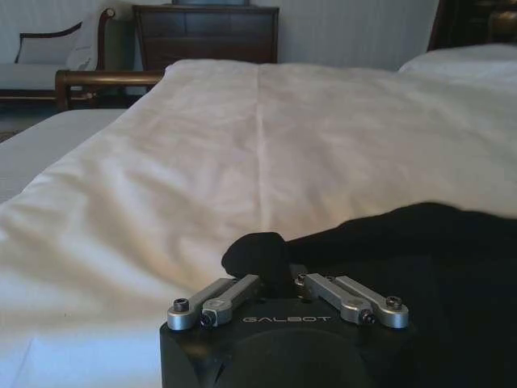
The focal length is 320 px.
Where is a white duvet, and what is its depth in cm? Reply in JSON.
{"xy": [234, 149], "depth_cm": 43.2}
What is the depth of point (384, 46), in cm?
311.6
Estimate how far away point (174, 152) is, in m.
0.431
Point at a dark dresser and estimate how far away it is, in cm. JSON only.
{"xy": [174, 32], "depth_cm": 255.3}
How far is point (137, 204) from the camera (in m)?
0.328
